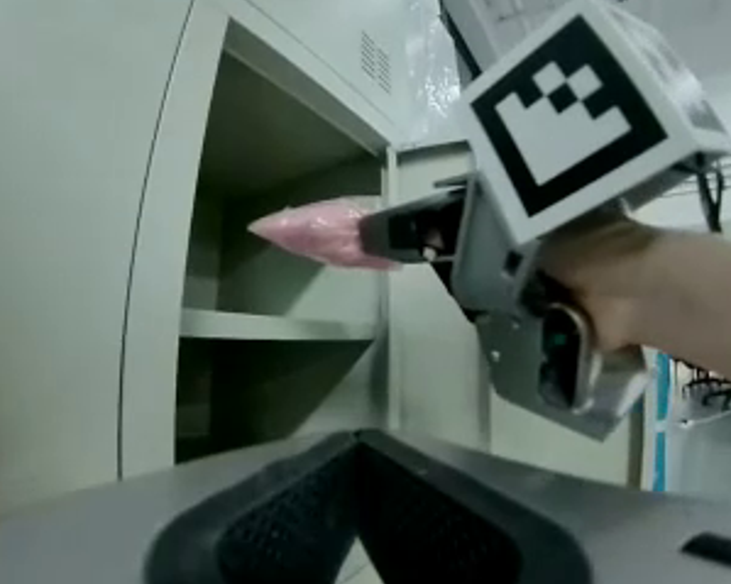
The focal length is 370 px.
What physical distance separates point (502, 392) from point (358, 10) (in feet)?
1.459

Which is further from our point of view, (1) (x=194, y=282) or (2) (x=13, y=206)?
(1) (x=194, y=282)

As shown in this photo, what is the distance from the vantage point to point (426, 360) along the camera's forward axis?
1.265ft

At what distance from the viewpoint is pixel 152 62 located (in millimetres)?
171

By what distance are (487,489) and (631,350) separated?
0.142 metres

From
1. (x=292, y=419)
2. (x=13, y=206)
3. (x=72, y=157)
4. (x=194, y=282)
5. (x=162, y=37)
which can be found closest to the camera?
(x=13, y=206)

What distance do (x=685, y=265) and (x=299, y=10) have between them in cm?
35.5

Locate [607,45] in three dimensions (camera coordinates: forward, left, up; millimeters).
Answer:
(84, -73, 72)

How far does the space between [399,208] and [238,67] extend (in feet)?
0.667

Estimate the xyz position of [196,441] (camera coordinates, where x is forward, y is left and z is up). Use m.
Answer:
(0.597, 0.292, -0.267)

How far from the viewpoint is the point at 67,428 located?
0.445ft

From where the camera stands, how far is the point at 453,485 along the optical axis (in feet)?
0.249

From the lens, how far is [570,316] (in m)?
0.145

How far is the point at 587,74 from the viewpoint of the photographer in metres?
0.090

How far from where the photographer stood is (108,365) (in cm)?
15.5

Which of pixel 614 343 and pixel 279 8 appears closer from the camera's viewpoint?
pixel 614 343

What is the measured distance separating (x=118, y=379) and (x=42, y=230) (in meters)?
0.079

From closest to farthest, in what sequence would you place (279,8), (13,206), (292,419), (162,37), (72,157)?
1. (13,206)
2. (72,157)
3. (162,37)
4. (279,8)
5. (292,419)

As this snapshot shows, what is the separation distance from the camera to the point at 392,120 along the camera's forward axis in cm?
42.0

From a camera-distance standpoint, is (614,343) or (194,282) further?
(194,282)

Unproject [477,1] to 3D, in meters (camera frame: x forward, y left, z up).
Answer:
(3.314, -1.303, 3.240)

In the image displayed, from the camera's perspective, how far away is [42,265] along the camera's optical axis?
0.428 feet

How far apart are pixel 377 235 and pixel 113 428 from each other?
6.77 inches
